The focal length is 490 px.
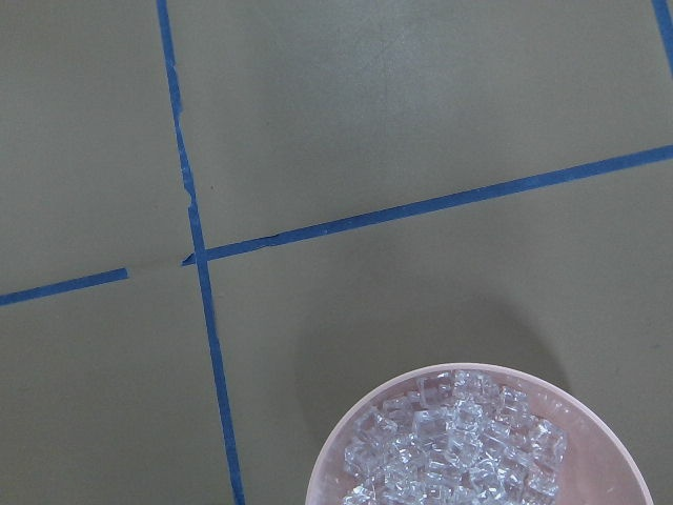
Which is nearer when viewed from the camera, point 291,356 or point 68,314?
point 291,356

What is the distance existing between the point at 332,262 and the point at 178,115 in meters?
0.197

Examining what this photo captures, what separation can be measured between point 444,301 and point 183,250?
0.231 metres

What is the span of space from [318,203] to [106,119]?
0.723 ft

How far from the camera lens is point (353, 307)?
1.324 feet

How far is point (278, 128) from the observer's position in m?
0.425

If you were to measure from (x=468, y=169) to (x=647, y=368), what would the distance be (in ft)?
0.659

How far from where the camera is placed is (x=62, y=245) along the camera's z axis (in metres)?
0.455

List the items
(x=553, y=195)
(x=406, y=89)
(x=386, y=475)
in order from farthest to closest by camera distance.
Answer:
(x=406, y=89) → (x=553, y=195) → (x=386, y=475)

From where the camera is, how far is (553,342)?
37.5cm

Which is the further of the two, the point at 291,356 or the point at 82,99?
the point at 82,99

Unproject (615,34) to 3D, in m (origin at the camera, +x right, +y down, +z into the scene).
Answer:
(0.218, -0.170, 0.380)

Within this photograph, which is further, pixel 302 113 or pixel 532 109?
pixel 302 113

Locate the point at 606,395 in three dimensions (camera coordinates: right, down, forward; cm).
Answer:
(20.2, 10.9, 36.6)

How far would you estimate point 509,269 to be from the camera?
0.384 metres

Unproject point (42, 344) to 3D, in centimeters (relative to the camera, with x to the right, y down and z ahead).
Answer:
(-27.5, 8.7, 45.3)

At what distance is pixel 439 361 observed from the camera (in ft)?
1.276

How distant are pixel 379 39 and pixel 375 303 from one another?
0.224 meters

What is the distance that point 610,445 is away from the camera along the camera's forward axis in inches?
10.90

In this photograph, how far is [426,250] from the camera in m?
0.396

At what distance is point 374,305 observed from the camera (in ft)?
1.314

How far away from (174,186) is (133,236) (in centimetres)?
5.9

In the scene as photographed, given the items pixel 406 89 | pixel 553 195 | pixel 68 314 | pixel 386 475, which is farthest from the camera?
pixel 68 314
